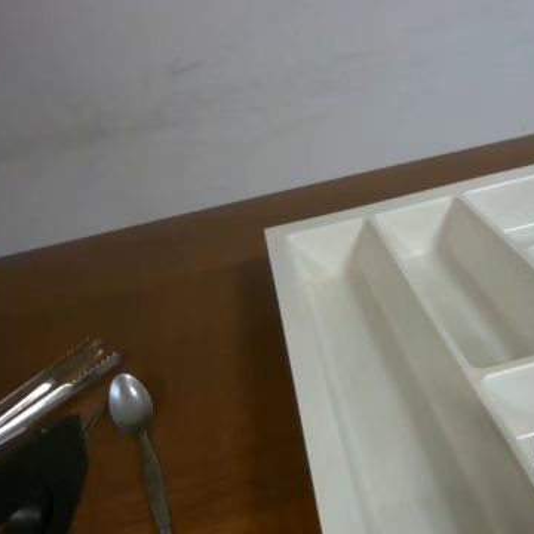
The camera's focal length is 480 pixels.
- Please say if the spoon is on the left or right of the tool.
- left
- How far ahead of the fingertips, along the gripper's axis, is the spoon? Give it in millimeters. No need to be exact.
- approx. 177 millimetres
